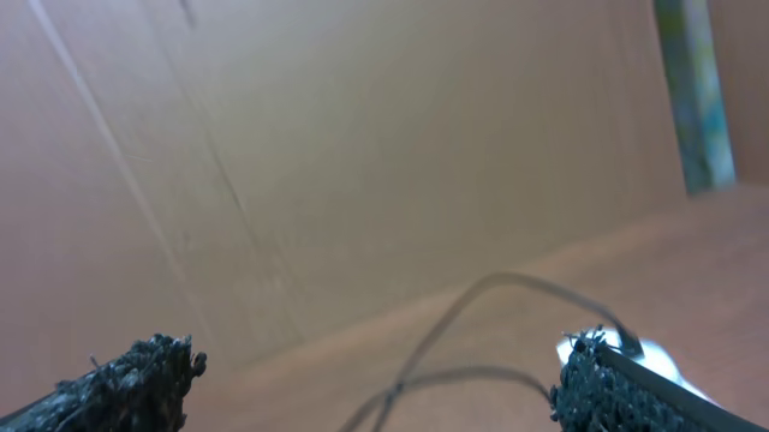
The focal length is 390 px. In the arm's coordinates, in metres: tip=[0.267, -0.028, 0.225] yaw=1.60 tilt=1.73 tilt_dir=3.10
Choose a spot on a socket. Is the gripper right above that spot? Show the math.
Socket: at (655, 354)
Where the gripper would land: below the picture
Error right in the picture ≈ 0.145 m
Error up in the picture ≈ 0.168 m
Picture right, in the arm's axes = (cos(yaw), sin(yaw)) = (cos(1.60), sin(1.60)) = (-0.029, 1.000)
Picture up, in the arm's axes = (-sin(yaw), cos(yaw)) = (-1.000, -0.029)
Move = error right × picture right + error up × picture up = 0.145 × (-0.029, 1.000) + 0.168 × (-1.000, -0.029) = (-0.172, 0.140) m
Target = tip + move = (0.267, -0.028) + (-0.172, 0.140) = (0.095, 0.112) m
Distance to move = √((-0.172)² + 0.140²) = 0.222 m
Lined up (within 0.02 m)? 0.222 ≥ 0.02, so no
